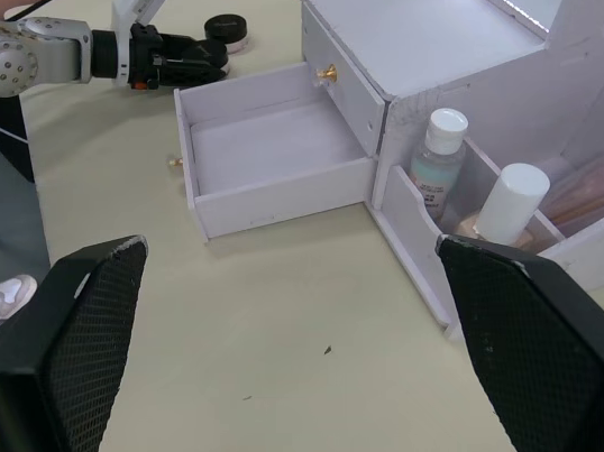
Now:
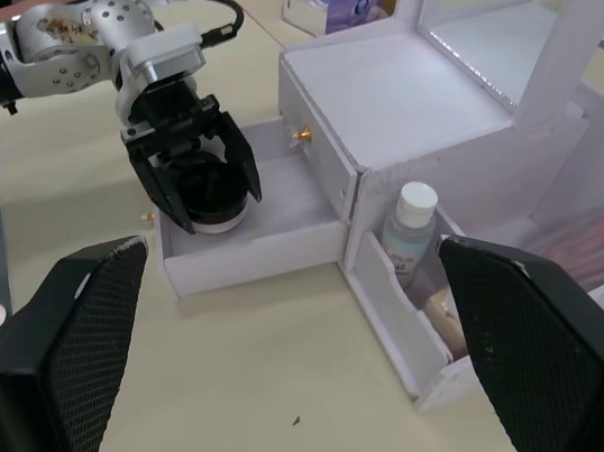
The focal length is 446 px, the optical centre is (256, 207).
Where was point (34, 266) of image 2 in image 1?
[68, 214]
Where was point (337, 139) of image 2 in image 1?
[364, 71]
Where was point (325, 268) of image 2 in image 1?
[352, 209]
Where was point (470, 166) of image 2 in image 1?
[500, 97]
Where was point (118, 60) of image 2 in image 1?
moved
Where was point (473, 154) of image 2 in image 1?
[503, 83]
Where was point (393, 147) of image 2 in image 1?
[421, 76]
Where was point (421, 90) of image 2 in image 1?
[449, 22]
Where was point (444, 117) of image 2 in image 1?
[472, 46]
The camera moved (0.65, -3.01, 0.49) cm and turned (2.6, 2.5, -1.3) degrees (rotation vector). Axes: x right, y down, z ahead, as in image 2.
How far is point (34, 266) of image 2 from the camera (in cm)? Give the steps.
In image 1: (68, 214)
Lens distortion: small
Without the rotation = (68, 214) rotated by (-2.6, -2.5, 1.3) degrees = (44, 230)
Parallax in y = 230 - 266 = -36 px
Pixels from centre = 230 - 207 = 23 px
Depth = (focal length * move down - pixels from centre * move ahead) / parallax = (446 * (-3.01) - 23 * 0.49) / (-36) = (-1342.46 - 11.27) / (-36) = -1353.73 / (-36) = 37.6 cm
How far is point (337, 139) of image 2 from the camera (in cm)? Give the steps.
In image 1: (364, 71)
Lens distortion: small
Without the rotation = (364, 71) rotated by (-2.6, -2.5, 1.3) degrees = (345, 96)
Parallax in y = 96 - 139 = -43 px
Pixels from centre = 96 - 207 = -111 px
Depth = (focal length * move down - pixels from centre * move ahead) / parallax = (446 * (-3.01) - (-111) * 0.49) / (-43) = (-1342.46 - (-54.39)) / (-43) = -1288.07 / (-43) = 30.0 cm
